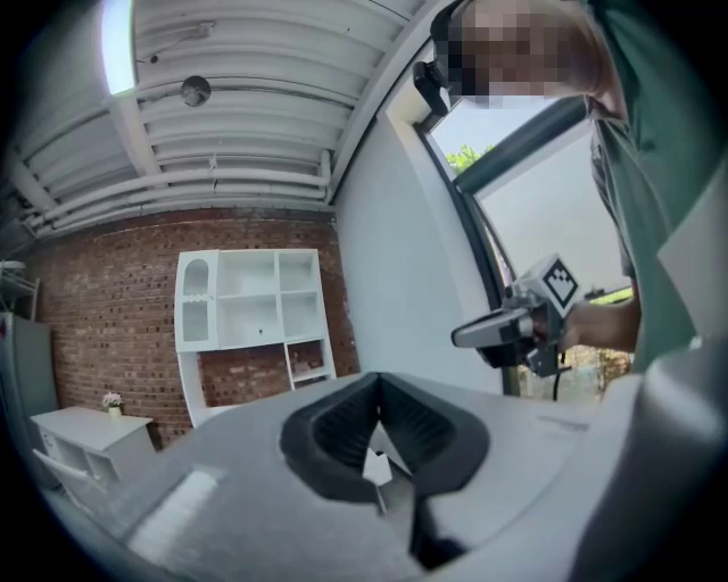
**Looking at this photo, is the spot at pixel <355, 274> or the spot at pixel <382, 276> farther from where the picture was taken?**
The spot at pixel <355, 274>

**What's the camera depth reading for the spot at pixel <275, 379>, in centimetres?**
115.4 cm

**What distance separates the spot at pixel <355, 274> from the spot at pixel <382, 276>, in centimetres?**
39.7 cm

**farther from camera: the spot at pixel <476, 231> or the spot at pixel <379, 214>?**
The spot at pixel <379, 214>

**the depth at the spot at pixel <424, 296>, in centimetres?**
77.4 cm

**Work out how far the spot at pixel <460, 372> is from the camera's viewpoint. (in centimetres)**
61.9 cm

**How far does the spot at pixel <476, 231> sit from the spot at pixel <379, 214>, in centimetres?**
58.4 cm

